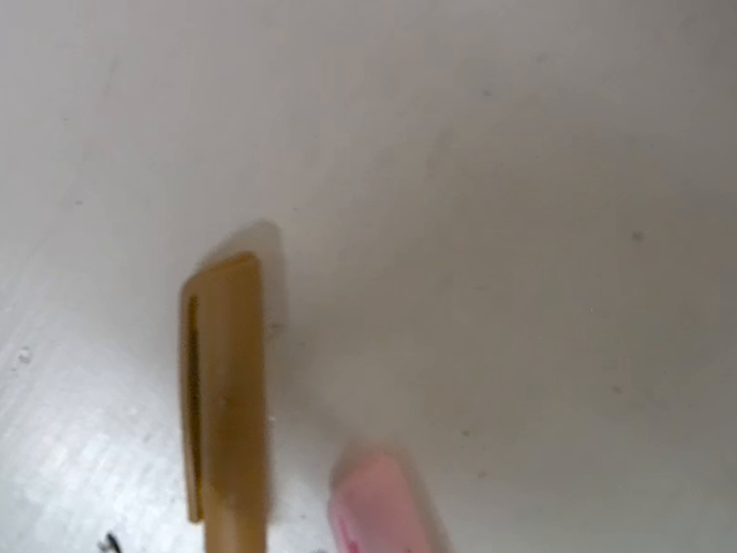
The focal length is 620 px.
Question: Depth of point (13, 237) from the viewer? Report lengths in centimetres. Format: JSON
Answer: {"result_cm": 11.7}

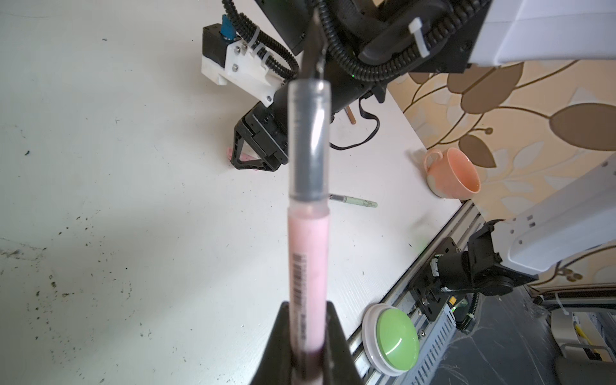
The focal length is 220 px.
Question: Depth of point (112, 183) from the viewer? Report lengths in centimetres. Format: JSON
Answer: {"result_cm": 25.2}

